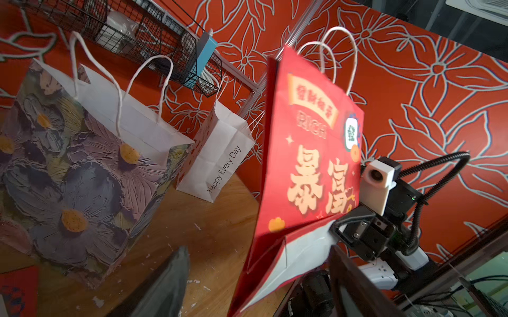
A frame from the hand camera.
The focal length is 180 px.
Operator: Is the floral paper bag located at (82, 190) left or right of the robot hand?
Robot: Should be left.
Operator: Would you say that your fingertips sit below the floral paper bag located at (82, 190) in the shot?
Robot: Yes.
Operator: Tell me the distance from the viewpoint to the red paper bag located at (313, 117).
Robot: Approximately 16.7 cm.
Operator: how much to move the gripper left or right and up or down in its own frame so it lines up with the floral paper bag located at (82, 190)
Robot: The gripper should go 24.1 cm left and 6.5 cm down.
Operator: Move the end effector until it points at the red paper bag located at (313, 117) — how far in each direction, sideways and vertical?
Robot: Move 5.2 cm right and 4.1 cm up.
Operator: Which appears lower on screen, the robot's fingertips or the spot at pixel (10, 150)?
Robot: The robot's fingertips are lower in the image.
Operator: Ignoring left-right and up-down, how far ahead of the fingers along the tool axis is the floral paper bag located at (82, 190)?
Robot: 13.4 cm forward.
